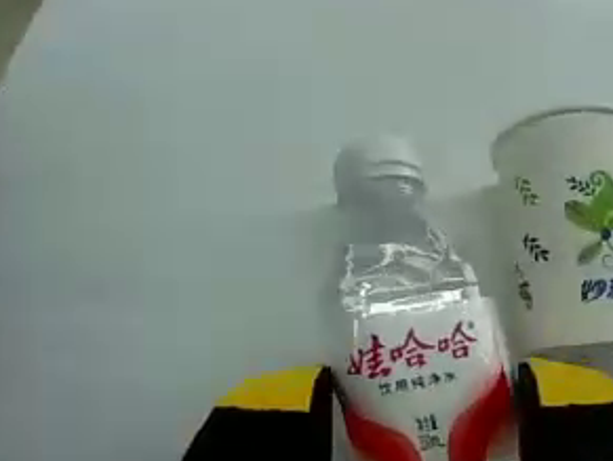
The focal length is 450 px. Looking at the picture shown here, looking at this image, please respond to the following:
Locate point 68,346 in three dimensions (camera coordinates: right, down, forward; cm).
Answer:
(-11.1, 5.4, 17.6)

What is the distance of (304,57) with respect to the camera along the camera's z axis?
9.00 inches

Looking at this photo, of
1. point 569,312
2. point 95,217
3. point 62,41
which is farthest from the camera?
point 62,41

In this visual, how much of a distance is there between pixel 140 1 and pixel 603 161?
0.298 m

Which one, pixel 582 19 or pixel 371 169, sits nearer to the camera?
pixel 371 169

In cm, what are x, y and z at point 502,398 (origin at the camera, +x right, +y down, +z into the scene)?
(4.6, 4.4, 9.8)

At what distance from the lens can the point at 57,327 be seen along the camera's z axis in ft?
0.591

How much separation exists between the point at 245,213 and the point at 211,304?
0.042m

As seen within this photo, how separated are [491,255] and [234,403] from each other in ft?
0.407

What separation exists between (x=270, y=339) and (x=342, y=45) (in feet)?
0.522

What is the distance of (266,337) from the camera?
0.170m

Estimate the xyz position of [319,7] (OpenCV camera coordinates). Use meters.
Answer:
(0.002, -0.134, 0.246)

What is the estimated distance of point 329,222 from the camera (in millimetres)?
187

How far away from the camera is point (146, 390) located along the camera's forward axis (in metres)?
0.166

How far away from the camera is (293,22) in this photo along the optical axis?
241mm

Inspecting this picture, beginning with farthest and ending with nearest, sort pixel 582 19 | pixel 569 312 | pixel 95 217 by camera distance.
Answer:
pixel 582 19
pixel 95 217
pixel 569 312

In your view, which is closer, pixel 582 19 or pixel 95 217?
pixel 95 217

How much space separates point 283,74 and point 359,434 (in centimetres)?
18.0

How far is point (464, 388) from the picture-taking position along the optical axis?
9.8 cm

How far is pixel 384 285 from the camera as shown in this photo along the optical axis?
0.361 feet

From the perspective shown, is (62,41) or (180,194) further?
(62,41)

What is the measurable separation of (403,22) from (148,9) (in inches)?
6.77

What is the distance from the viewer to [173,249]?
19.0cm
